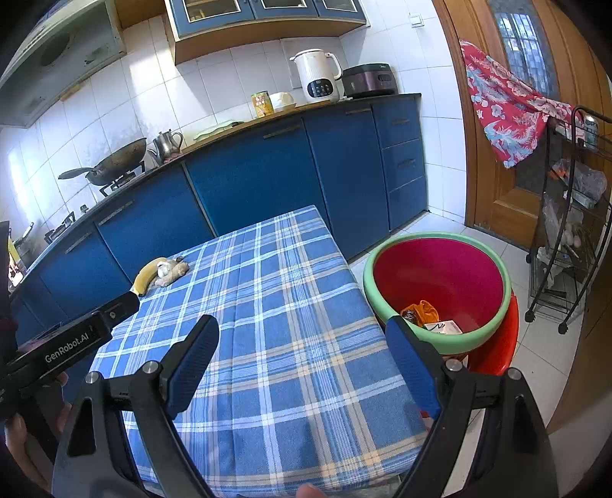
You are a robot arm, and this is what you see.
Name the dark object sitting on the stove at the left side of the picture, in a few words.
A frying pan or wok
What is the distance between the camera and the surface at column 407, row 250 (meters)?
0.425 m
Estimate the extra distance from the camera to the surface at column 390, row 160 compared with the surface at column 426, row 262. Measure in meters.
0.660 m
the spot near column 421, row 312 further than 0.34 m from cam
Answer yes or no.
yes
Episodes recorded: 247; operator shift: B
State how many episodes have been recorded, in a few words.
247 episodes
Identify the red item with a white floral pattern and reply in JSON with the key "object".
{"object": "floral cloth"}
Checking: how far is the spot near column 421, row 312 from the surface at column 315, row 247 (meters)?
0.296 m
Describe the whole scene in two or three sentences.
This is a kitchen with blue cabinets, white tiled walls and a long counter holding a stove and small appliances. A table with a blue plaid cloth stands in the foreground, with a wide round tub to its right. A black wire rack stands near a wooden door, and black gripper parts show along the bottom edge.
